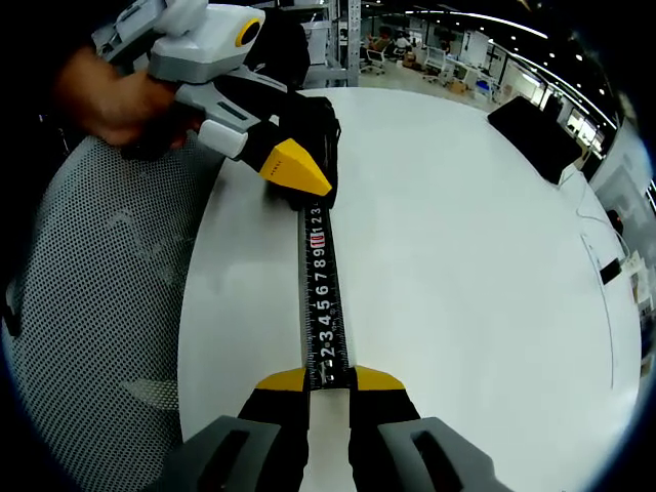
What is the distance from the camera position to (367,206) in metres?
0.194

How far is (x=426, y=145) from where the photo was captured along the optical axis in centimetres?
25.2

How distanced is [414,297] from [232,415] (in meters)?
0.159

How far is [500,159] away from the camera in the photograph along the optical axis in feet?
0.838

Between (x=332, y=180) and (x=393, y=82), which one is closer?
(x=332, y=180)

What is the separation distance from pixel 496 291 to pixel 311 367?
0.549ft

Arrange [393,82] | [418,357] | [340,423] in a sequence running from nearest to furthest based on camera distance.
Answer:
[340,423], [418,357], [393,82]

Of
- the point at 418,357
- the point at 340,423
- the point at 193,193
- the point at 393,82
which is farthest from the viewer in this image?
the point at 393,82

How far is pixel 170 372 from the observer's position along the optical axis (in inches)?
5.20

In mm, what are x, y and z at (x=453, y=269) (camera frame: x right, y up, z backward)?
(104, -8, -162)

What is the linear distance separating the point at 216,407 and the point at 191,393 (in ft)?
0.081

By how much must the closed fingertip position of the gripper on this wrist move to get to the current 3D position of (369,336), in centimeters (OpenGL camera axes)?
(2.3, 0.9, -1.4)

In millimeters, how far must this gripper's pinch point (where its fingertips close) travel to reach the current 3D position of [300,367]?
26

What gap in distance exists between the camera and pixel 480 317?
14.1 centimetres

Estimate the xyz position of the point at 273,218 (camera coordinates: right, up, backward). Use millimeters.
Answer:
(-52, 37, -190)

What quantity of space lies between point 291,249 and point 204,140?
0.358 feet

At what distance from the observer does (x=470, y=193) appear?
0.207m

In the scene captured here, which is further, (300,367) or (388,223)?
(388,223)

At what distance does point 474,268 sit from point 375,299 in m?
0.097

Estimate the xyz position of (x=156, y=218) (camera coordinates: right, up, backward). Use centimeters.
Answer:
(-17.0, 4.0, -16.0)

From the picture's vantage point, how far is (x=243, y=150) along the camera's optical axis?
4.91 inches

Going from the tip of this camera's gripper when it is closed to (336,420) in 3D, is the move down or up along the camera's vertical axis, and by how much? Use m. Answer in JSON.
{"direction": "down", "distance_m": 0.042}

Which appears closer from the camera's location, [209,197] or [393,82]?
[209,197]

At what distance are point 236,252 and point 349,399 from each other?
0.472ft

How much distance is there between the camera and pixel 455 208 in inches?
7.65

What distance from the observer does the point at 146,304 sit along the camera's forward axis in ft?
0.443

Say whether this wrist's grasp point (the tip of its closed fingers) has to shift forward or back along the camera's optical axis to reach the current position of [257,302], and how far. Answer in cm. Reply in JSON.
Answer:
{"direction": "forward", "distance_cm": 2.7}
